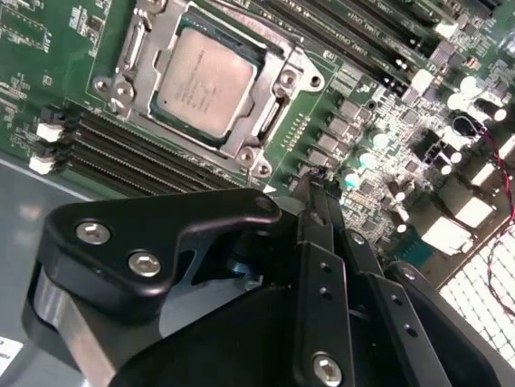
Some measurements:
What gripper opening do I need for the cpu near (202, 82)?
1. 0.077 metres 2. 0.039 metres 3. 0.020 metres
2.
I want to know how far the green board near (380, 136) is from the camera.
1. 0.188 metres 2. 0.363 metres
1.
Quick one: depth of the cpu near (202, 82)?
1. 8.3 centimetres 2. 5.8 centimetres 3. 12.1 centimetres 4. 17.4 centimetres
4.
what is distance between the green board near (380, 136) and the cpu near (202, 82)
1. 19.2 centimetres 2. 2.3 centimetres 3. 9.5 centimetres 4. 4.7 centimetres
3.
